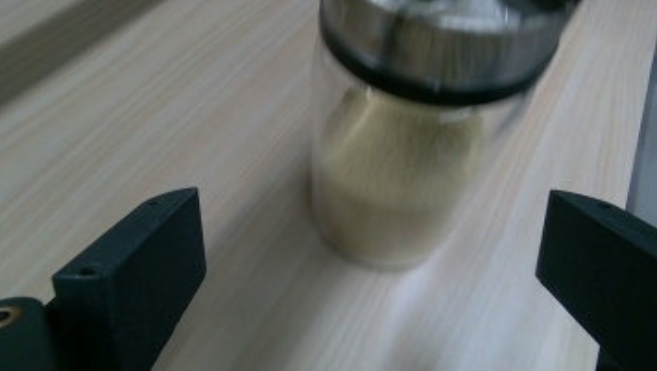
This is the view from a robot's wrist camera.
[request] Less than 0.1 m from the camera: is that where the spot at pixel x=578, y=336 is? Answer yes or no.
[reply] No
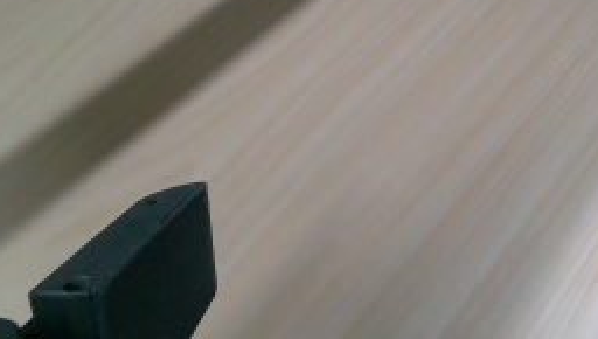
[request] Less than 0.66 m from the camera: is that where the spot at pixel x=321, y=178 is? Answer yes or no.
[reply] Yes
